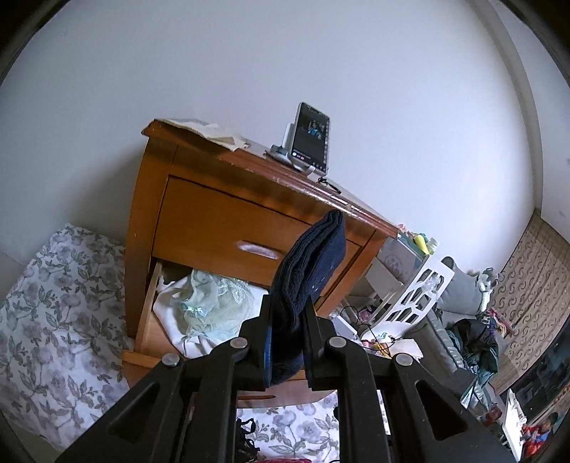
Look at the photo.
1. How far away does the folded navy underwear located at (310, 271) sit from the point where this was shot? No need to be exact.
approx. 111 mm
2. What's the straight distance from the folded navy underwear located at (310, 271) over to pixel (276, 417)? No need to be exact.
approx. 521 mm
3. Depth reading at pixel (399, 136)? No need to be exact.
approx. 705 mm
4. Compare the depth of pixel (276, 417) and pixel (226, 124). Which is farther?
pixel (226, 124)
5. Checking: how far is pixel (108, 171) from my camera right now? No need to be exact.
approx. 516 mm
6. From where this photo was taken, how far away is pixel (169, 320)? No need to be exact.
approx. 328 mm
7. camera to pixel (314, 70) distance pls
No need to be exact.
approx. 524 mm
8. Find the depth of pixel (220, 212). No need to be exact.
approx. 321 mm
